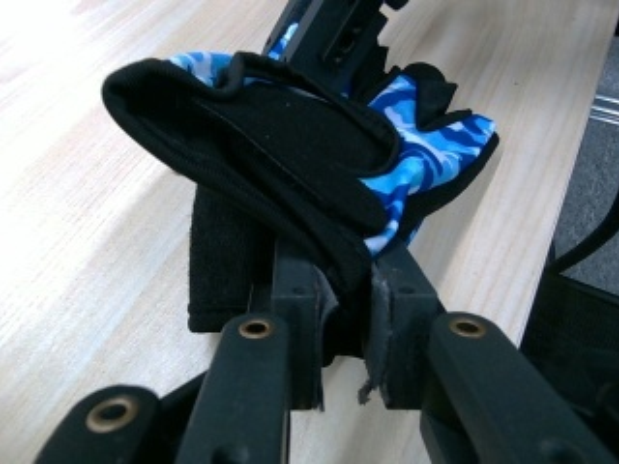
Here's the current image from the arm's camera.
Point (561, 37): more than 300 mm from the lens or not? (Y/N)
N
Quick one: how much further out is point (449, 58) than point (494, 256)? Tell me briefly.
52 mm farther.
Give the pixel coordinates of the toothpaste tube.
I can't answer that: there isn't a toothpaste tube in the photo.
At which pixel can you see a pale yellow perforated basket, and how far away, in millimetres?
I can't see the pale yellow perforated basket here.
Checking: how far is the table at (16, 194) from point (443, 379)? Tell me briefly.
Just about 171 mm.
